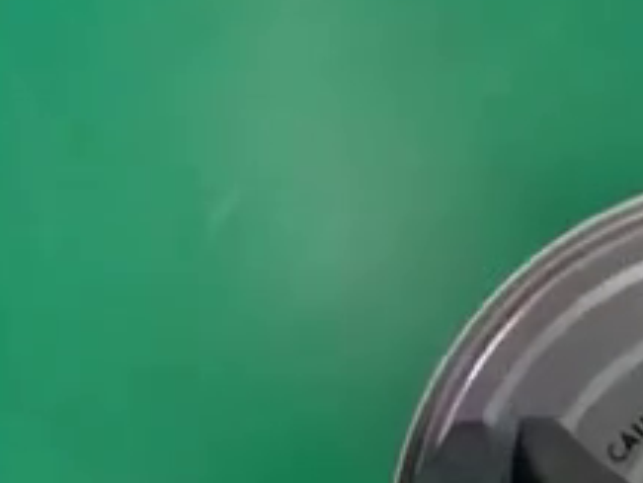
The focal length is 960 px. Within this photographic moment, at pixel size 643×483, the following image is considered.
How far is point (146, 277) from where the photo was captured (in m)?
0.121

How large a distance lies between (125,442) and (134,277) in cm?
2.0

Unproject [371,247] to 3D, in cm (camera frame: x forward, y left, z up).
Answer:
(11.5, -0.6, -0.1)

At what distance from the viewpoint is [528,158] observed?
0.111 m

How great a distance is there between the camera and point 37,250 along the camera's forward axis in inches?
4.87

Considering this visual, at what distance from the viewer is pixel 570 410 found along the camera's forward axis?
107mm

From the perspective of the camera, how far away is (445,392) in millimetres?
110

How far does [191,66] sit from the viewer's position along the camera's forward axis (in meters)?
0.120

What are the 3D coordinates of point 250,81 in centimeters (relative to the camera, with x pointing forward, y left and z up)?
(11.9, 0.8, 1.9)

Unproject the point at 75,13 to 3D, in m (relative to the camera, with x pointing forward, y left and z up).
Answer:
(0.123, 0.029, 0.027)

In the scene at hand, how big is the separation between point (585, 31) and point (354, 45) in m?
0.027

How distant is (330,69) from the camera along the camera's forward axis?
0.382ft

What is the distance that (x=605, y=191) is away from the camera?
10.9 centimetres

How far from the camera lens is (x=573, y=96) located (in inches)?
4.34

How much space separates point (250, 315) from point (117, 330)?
0.017 metres

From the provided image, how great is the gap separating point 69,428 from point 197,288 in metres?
0.024

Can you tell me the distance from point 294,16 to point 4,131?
0.127ft

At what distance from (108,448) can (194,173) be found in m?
0.035
